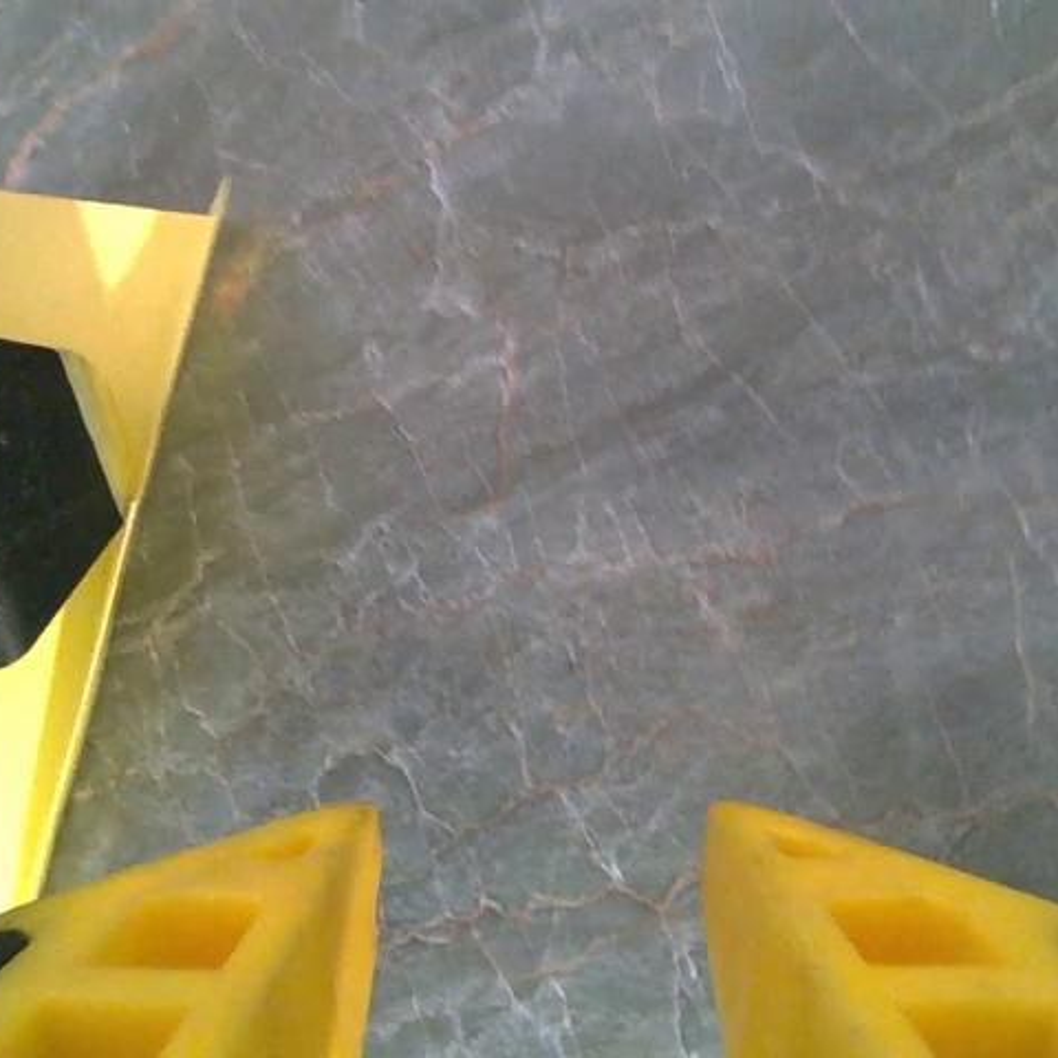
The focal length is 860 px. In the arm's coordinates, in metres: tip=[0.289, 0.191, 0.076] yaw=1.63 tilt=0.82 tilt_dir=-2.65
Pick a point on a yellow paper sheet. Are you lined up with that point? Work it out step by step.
Yellow paper sheet: at (98, 281)
Going straight down, the gripper lands at: (692, 813)
Gap right in the image ~ -0.147 m
Gap up in the image ~ 0.131 m
Image right, in the arm's axes = (cos(yaw), sin(yaw)) = (cos(1.63), sin(1.63)) = (-0.059, 0.998)
Image up, in the arm's axes = (-sin(yaw), cos(yaw)) = (-0.998, -0.059)
Move = gap right * image right + gap up * image up = -0.147 * (-0.059, 0.998) + 0.131 * (-0.998, -0.059) = (-0.122, -0.154) m
New position = tip + move = (0.289, 0.191) + (-0.122, -0.154) = (0.167, 0.037) m
Length of the move = sqrt((-0.122)**2 + (-0.154)**2) = 0.196 m
Lined up (within 0.02 m)? 0.196 >= 0.02, so no
